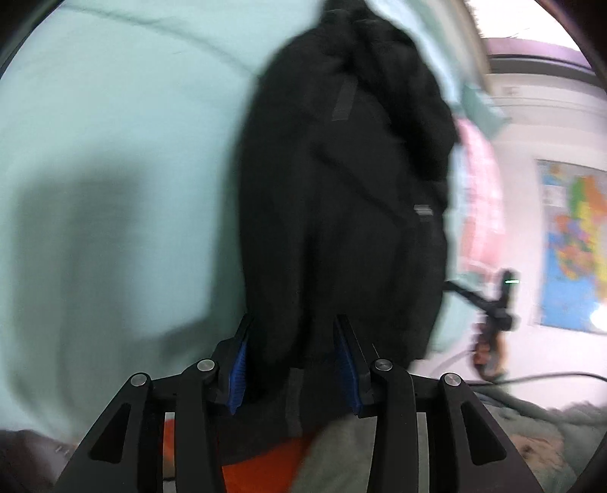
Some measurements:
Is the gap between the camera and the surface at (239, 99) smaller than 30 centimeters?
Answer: Yep
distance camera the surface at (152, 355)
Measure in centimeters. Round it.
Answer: Approx. 13 centimeters
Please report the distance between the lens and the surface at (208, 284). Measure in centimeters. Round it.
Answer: Approx. 16 centimeters
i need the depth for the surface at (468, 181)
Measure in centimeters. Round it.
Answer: Approx. 72 centimeters
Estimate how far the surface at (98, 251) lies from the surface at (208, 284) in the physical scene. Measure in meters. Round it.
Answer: Approx. 0.08 meters
